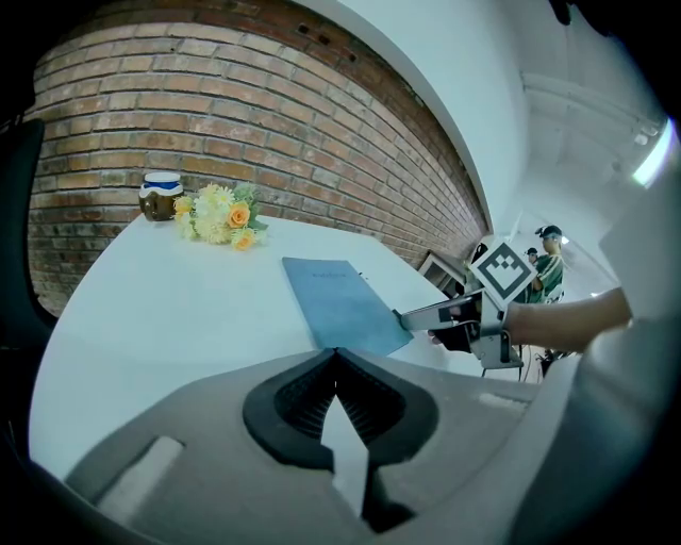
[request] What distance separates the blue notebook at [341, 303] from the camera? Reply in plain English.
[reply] Along the camera's viewing axis, the blue notebook at [341, 303] is 24.0 centimetres out.
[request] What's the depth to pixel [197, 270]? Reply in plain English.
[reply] The camera sees pixel [197, 270] at a depth of 18.3 centimetres.
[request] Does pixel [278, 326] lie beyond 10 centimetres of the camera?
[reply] yes
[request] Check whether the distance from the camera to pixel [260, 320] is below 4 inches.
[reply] no
